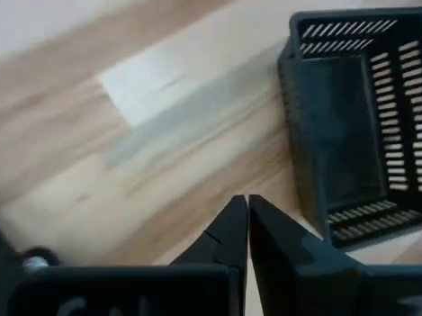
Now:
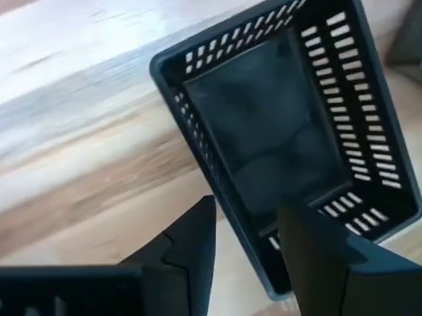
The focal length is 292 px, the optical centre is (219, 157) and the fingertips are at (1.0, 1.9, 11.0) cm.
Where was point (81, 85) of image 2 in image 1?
[205, 98]
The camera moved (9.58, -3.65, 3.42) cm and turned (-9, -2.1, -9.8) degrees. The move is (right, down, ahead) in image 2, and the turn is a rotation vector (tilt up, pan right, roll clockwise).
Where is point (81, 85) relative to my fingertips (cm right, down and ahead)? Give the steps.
In image 1: (205, 98)
Lens distortion: small
Without the rotation = (205, 98) rotated by (9, 2.1, 9.8) degrees = (230, 48)
Parallax in x = 230 - 81 = 149 px
Pixels from centre = 230 - 219 = 11 px
Depth = (focal length * move right - pixels from centre * move ahead) / parallax = (292 * 9.58 - 11 * 3.42) / 149 = (2797.36 - 37.62) / 149 = 2759.74 / 149 = 18.5 cm
Right of the camera = (x - centre x) * depth / focal length = (81 - 219) * 18.5 / 292 = -8.7 cm
Down from the camera = (y - centre y) * depth / focal length = (85 - 157) * 18.5 / 292 = -4.6 cm
Offset = (right, down, depth) - fingertips = (-8.7, -4.6, 18.5) - (1.0, 1.9, 11.0) = (-9.7, -6.5, 7.5) cm
Would the fingertips close on that exact spot? no
